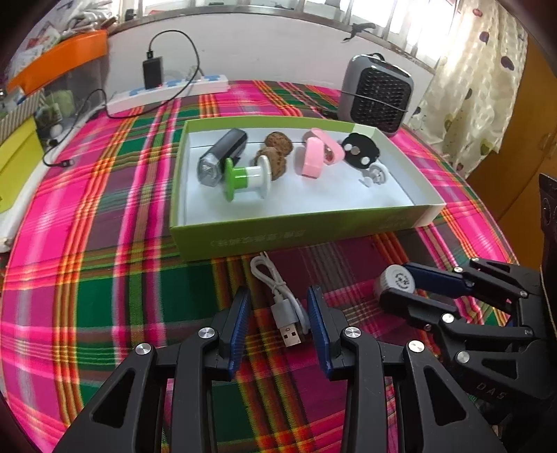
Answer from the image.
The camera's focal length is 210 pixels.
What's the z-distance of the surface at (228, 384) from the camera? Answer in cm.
Maybe 9.5 cm.
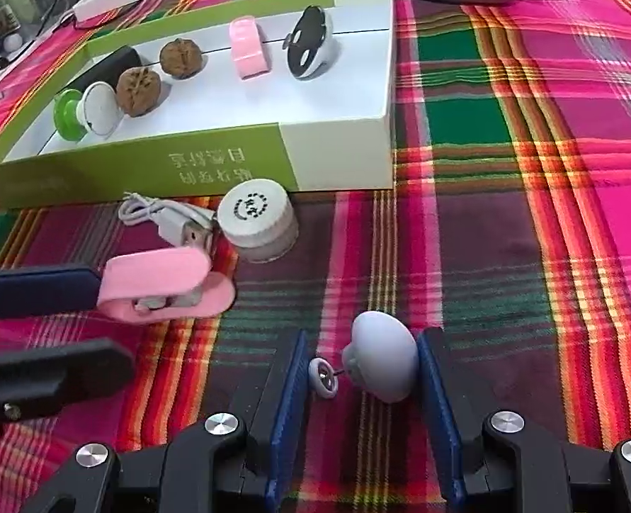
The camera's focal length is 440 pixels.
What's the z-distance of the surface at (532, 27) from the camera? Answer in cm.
Maybe 22.6 cm.
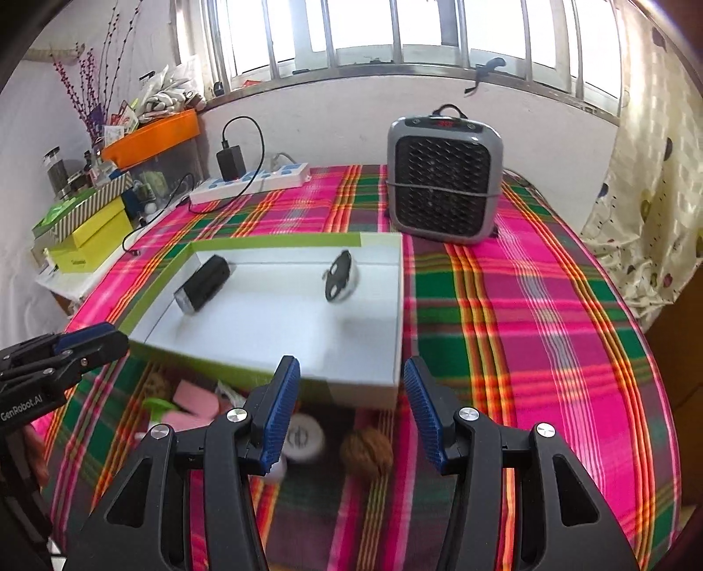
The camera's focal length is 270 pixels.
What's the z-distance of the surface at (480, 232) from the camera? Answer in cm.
Maybe 24.4 cm.
